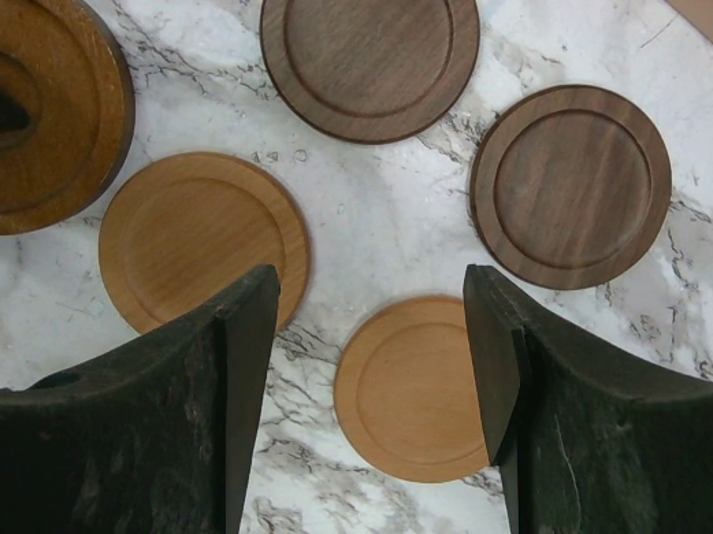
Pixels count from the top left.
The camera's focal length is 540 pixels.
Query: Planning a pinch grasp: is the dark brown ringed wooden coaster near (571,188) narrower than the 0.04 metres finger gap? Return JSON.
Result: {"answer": false}
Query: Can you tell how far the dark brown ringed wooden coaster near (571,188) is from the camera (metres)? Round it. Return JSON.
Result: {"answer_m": 0.23}
